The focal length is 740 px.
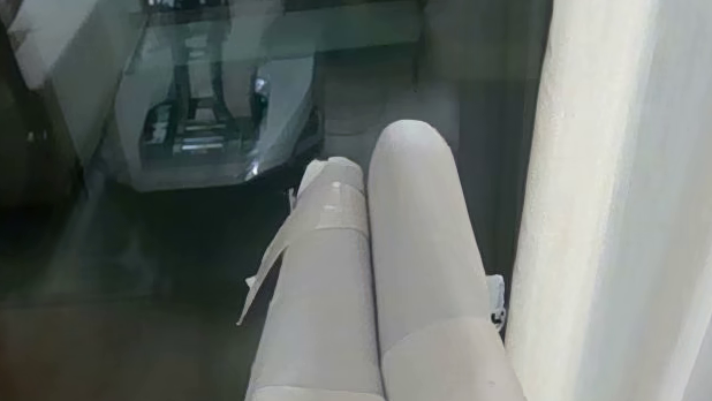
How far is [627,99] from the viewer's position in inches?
29.36

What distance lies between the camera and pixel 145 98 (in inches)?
34.81

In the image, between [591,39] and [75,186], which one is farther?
[75,186]

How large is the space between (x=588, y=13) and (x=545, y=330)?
1.341ft

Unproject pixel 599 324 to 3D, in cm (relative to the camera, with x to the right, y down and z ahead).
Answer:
(30.8, 15.9, 95.5)

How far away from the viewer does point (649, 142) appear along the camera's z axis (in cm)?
79.1

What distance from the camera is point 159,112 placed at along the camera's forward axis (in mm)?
898

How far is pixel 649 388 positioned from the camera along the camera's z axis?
96.5cm

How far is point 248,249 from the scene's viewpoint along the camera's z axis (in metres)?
1.044

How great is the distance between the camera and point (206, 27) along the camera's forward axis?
83.3 cm

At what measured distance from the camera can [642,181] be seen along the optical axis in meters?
0.822

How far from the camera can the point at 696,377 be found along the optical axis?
1.089 meters

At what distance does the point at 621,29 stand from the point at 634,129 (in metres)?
0.135

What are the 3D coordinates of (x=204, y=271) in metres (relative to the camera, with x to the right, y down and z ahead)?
(-0.223, 0.105, 1.069)

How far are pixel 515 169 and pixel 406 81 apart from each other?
19.6 cm

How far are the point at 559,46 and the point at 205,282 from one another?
0.633 metres

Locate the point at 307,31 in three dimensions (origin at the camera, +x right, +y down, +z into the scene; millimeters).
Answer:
(-57, -191, 845)

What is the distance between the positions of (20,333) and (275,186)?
1.636ft

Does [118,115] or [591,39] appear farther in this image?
[118,115]

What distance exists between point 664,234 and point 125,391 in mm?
877

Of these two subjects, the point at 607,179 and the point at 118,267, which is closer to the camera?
the point at 607,179
